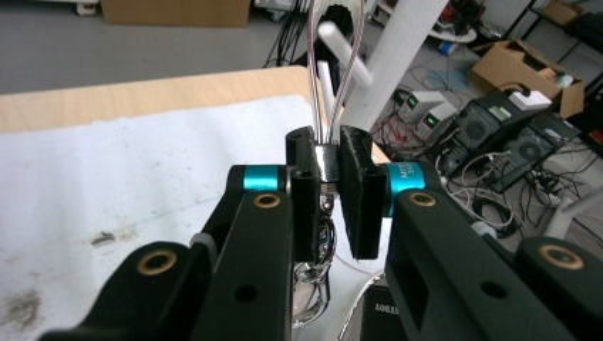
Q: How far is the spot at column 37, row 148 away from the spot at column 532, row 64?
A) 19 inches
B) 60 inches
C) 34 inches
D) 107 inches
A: D) 107 inches
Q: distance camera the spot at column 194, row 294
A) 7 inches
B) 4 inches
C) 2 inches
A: C) 2 inches
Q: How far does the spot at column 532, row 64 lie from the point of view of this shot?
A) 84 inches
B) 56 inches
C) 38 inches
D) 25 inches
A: A) 84 inches
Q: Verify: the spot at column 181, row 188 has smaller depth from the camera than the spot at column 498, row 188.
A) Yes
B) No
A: A) Yes
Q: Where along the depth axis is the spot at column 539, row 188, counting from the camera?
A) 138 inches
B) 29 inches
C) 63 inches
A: C) 63 inches
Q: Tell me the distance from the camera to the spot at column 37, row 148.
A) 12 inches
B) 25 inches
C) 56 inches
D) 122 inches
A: A) 12 inches
